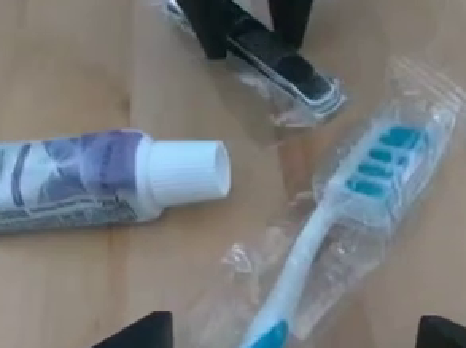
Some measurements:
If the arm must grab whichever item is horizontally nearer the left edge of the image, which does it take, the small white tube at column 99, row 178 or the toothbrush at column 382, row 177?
the small white tube
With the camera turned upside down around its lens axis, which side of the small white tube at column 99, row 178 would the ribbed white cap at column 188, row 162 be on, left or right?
left
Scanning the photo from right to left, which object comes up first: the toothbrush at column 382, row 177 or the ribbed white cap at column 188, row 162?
the toothbrush
